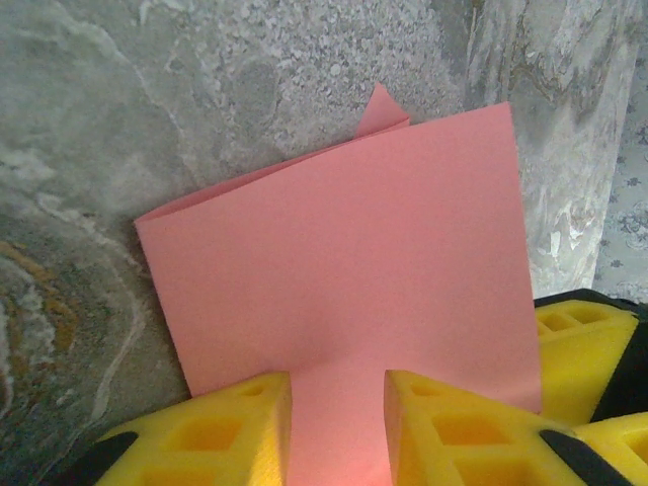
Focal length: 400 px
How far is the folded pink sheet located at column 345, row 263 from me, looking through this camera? 0.095 m
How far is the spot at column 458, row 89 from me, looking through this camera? 0.135 m
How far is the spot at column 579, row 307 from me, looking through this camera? 0.138 m
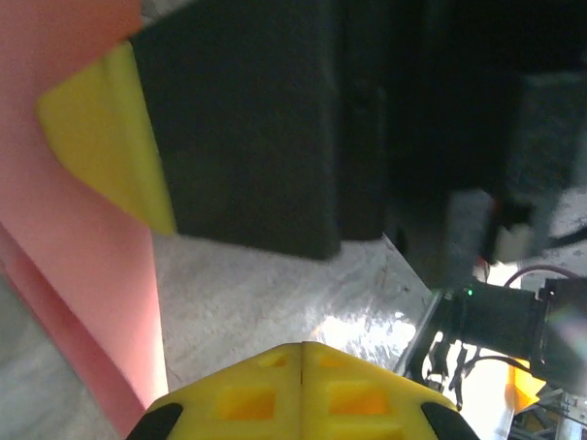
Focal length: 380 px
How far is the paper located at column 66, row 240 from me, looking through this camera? 0.102 m
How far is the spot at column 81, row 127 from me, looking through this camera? 0.072 m
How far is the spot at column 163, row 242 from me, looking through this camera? 0.125 m
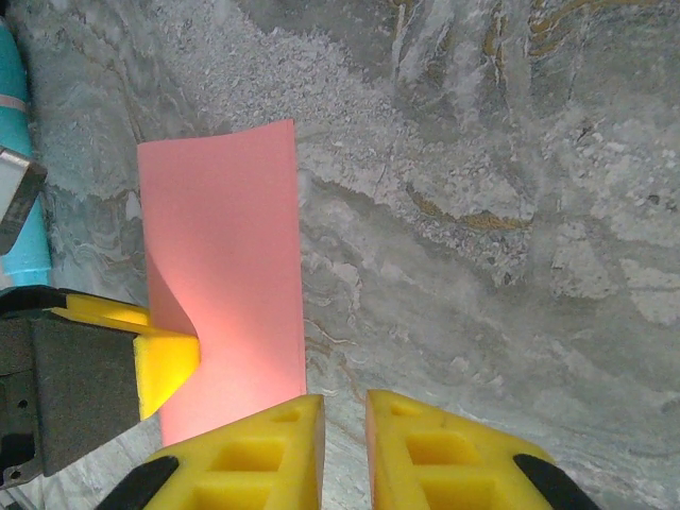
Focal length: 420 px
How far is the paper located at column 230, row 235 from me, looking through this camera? 0.194 m
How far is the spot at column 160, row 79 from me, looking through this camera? 0.222 m
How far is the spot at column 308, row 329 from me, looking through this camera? 0.168 m
